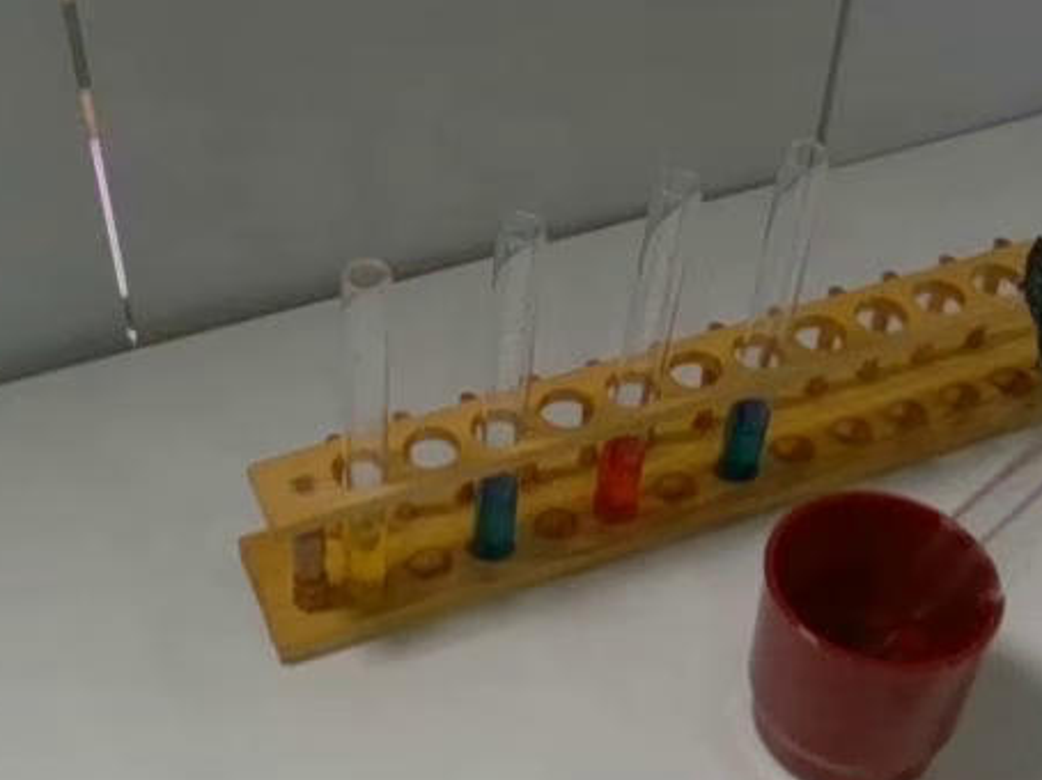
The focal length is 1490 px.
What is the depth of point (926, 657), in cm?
55.3
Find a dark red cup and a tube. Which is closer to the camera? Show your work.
Dark red cup: pixel (887, 590), depth ≈ 56.6 cm
Tube: pixel (662, 251), depth ≈ 76.7 cm
Comparison: 56.6 < 76.7
Closer: dark red cup
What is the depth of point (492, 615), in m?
0.619
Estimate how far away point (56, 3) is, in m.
0.657
